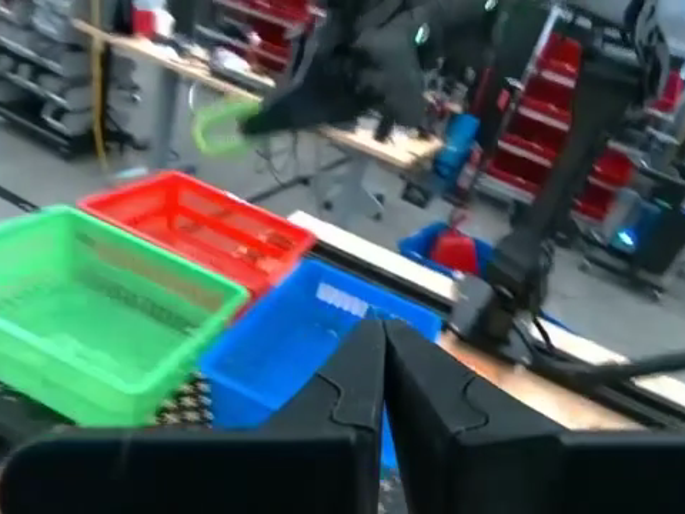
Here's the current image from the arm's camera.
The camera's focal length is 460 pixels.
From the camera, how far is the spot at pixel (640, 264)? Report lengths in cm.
358.4 centimeters
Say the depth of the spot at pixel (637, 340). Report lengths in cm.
276.2 centimeters
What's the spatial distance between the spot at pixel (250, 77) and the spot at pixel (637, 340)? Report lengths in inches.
104.4 inches
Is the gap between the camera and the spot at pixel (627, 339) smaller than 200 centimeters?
no
